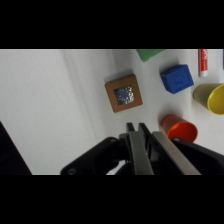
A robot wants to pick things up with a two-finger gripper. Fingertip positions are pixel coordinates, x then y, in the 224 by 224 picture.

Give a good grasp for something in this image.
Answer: [[172, 94], [180, 62]]

